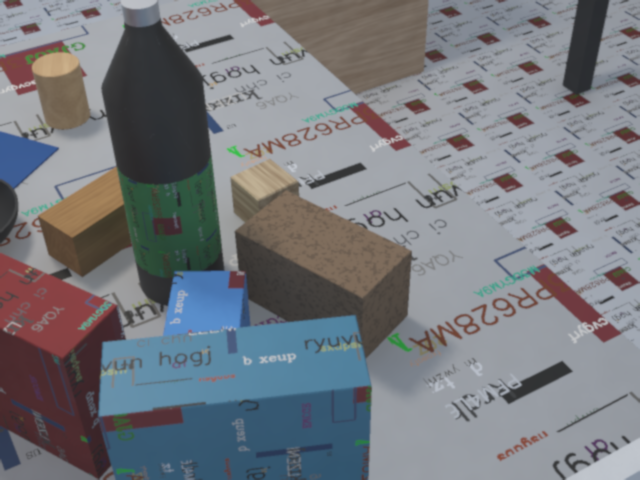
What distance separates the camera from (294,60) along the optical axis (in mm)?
1278

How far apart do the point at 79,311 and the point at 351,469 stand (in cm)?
24.3

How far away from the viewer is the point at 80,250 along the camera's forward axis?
938 mm

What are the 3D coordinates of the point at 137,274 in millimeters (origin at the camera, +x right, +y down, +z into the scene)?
(-190, 36, 959)

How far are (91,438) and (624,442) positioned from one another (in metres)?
0.449

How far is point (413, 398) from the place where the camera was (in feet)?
2.729

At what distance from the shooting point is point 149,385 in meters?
0.574

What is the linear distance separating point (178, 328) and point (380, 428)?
0.646 ft

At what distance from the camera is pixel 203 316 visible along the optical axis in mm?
807

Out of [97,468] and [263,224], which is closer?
[97,468]

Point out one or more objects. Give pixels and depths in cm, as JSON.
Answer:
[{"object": "bottle", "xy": [162, 152], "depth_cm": 79.8}, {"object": "cylinder", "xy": [61, 90], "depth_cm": 112.2}]

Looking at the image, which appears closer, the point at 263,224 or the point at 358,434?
the point at 358,434

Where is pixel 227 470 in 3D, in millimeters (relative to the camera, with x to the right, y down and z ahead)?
(-61, 152, 609)

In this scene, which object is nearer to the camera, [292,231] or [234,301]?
[234,301]

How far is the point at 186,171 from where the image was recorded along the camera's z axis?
32.33 inches

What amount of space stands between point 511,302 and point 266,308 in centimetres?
24.5

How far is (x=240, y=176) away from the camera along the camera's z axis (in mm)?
995

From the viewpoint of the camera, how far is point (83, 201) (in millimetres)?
964
